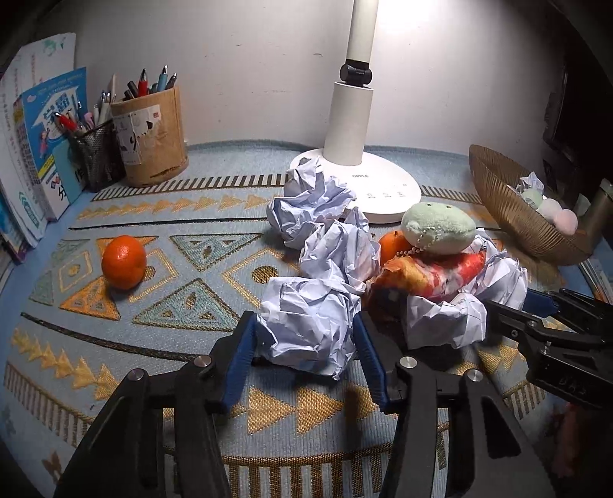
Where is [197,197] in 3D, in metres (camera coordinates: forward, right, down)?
(0.234, -0.117, -0.064)

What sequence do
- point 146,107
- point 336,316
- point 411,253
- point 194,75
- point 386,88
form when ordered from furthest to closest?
point 386,88, point 194,75, point 146,107, point 411,253, point 336,316

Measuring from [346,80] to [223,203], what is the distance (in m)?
0.19

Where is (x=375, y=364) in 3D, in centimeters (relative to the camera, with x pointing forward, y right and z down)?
(7.9, 2.7, 4.1)

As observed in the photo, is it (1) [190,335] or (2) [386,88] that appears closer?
(1) [190,335]

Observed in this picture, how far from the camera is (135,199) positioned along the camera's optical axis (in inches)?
9.12

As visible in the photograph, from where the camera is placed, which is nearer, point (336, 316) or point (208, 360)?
point (208, 360)

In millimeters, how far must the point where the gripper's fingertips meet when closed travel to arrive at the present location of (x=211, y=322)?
61

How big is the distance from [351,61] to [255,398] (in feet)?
1.01

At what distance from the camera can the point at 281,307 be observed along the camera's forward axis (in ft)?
0.36

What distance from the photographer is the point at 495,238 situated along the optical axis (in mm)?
230

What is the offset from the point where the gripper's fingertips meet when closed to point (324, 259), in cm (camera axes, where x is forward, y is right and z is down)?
(0.0, 1.2, -3.3)

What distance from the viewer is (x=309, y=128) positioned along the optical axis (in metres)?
0.31

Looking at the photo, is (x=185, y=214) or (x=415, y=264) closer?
(x=415, y=264)

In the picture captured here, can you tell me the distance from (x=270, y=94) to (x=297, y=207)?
0.22 m

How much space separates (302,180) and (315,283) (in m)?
0.09

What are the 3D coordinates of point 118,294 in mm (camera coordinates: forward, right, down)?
(143, -147, 31)

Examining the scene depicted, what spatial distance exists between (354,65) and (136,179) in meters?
0.30

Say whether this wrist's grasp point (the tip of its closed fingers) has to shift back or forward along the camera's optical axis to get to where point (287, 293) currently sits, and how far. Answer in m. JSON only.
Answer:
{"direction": "back", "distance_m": 0.019}

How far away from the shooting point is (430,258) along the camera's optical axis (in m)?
0.13

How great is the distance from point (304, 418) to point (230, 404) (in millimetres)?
60

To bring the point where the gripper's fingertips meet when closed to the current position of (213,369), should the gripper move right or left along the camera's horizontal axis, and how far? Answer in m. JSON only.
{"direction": "left", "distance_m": 0.032}

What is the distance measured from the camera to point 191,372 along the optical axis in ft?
0.22

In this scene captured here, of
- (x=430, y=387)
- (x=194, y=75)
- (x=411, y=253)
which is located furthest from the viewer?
(x=194, y=75)

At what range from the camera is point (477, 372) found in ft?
0.20

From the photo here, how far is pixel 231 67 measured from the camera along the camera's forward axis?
23.2 cm

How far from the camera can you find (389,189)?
0.24 m
